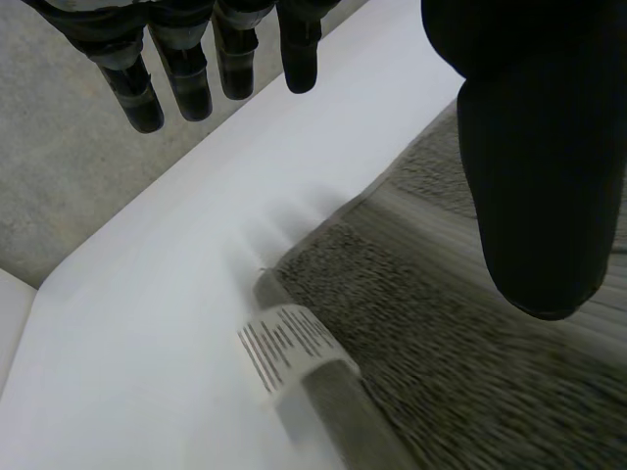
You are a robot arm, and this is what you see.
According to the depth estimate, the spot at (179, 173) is 52.8 cm from the camera.
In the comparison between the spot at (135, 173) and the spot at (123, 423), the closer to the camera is the spot at (123, 423).
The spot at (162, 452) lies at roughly 20.9 cm from the camera.
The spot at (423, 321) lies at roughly 17.6 cm from the camera.
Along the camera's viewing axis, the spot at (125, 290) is 37.1 cm out.
